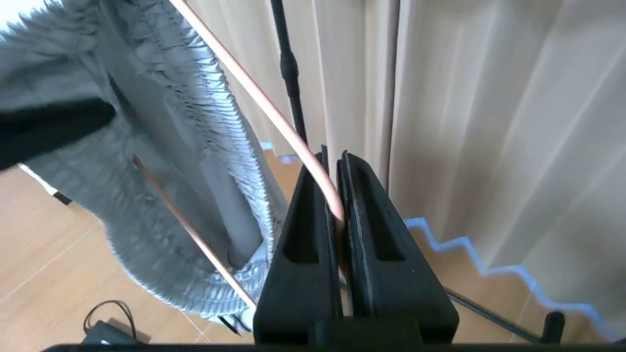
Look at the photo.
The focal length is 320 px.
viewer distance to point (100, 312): 121.9 centimeters
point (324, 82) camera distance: 91.3 centimeters
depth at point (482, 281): 106.5 centimeters
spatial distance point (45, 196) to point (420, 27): 196.1 centimeters
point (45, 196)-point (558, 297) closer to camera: point (558, 297)
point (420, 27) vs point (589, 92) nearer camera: point (589, 92)
